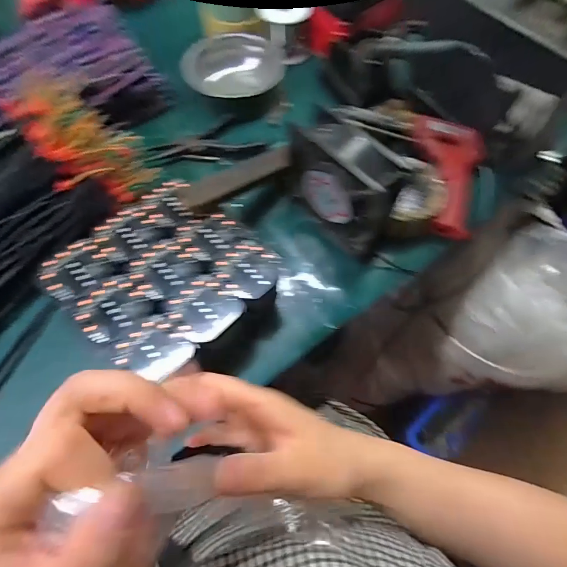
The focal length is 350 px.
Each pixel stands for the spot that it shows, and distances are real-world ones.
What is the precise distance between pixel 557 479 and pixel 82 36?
1.26 metres

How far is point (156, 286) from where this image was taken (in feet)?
1.03

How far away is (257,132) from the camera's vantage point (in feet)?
1.53

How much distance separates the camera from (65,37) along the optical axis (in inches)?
18.14

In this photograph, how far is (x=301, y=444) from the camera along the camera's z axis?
0.20 metres

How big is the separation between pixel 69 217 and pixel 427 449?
3.141 ft

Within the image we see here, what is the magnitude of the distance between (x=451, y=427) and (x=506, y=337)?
0.56 metres

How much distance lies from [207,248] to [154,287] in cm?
6.0

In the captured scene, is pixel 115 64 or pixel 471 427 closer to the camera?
pixel 115 64

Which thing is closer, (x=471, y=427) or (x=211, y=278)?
(x=211, y=278)

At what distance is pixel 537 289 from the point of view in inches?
18.76

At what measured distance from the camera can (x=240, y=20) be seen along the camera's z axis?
21.16 inches

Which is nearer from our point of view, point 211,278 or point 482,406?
point 211,278

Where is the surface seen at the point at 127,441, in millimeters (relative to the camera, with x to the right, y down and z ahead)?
(-70, 71, 160)

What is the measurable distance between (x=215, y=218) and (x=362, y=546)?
0.28 m

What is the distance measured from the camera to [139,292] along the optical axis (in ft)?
1.02

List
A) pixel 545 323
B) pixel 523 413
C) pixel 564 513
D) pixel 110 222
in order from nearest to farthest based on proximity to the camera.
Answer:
pixel 564 513, pixel 110 222, pixel 545 323, pixel 523 413

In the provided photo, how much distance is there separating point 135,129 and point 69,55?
0.364ft

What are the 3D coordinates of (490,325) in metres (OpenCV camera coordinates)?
(0.314, 0.063, 0.537)

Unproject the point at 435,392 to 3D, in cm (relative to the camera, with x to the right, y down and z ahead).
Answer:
(32.3, 23.2, 75.3)

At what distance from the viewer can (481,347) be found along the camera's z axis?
0.57m

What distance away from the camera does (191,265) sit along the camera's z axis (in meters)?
0.32

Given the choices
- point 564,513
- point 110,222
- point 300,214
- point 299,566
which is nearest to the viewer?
point 299,566
